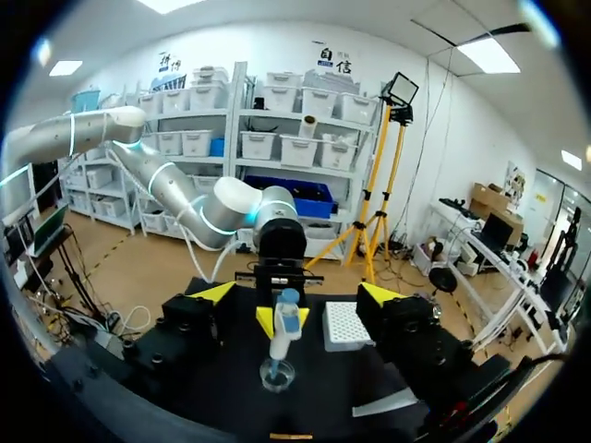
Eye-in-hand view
What's the length of the vector from the lamp at <402, 89> to point <321, 181> (cm)? Roughly is fine. Don't use digits. One hundred twenty-nine centimetres.
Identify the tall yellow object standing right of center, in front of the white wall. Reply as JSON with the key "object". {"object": "tripod light stand"}
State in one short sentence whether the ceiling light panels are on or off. The ceiling light panels are on.
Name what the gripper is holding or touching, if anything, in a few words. a white and blue pipette-like tool
Is point <325, 97> at a shallower depth than the lamp at <402, 89>? No.
